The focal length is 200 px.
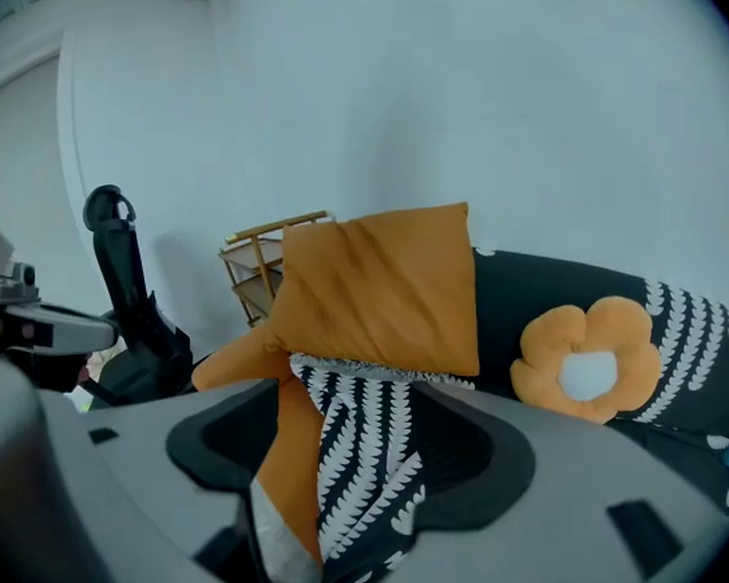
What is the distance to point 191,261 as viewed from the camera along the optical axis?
3.089ft

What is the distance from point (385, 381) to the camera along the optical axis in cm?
48.3

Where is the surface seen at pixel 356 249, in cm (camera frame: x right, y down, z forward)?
(-1.8, -9.9, 46.5)

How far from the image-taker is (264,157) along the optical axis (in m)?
0.857

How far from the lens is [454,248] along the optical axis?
16.41 inches

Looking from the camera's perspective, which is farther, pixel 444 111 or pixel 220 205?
pixel 220 205

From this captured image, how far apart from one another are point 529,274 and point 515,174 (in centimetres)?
21.3

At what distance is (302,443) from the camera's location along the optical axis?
0.368 m

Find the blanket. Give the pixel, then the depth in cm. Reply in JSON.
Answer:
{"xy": [361, 471], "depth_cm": 30.1}

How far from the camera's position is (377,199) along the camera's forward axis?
594mm

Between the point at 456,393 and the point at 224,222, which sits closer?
the point at 456,393

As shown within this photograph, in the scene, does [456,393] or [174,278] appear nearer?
[456,393]

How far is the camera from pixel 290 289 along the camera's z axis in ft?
1.579

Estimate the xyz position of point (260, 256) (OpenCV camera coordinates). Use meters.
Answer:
(-0.327, -0.111, 0.577)

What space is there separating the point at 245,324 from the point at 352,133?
4.282 feet

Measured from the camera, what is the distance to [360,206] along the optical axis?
0.650m

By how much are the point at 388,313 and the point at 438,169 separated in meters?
0.371

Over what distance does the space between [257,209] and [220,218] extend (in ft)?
0.799
